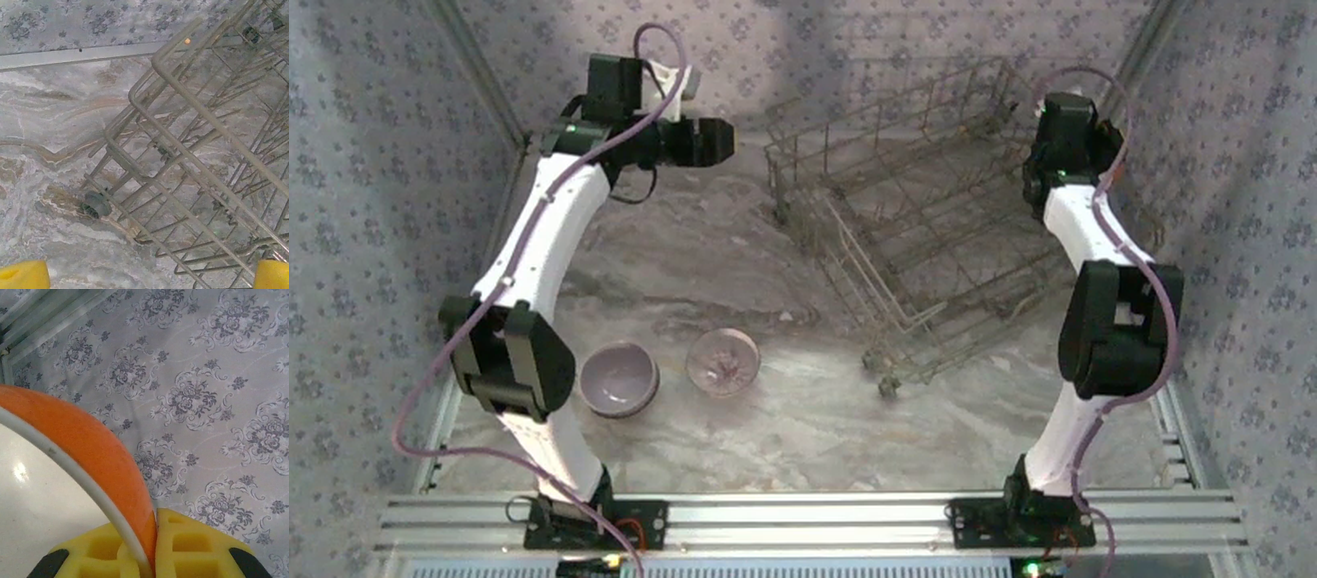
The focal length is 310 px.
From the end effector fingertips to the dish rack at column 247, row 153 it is 10.5 cm.
